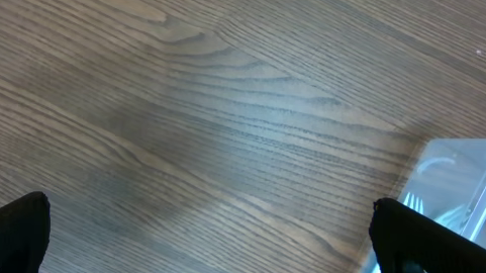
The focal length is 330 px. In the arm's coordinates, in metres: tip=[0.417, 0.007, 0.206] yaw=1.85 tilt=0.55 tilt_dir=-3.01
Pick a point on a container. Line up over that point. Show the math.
Container: pixel (480, 169)
Going straight down, the gripper lands at: (192, 148)
Gap right in the image: about 0.214 m
Gap up in the image: about -0.009 m
Image right, in the arm's axes = (cos(yaw), sin(yaw)) = (cos(1.85), sin(1.85)) = (-0.276, 0.961)
Image up, in the arm's axes = (-sin(yaw), cos(yaw)) = (-0.961, -0.276)
Move = gap right * image right + gap up * image up = 0.214 * (-0.276, 0.961) + (-0.009) * (-0.961, -0.276) = (-0.050, 0.208) m
Goal = tip + move = (0.417, 0.007) + (-0.050, 0.208) = (0.367, 0.215) m
Distance to move = sqrt((-0.050)^2 + 0.208^2) = 0.214 m
Lined up already (within 0.02 m)? 0.214 >= 0.02, so no
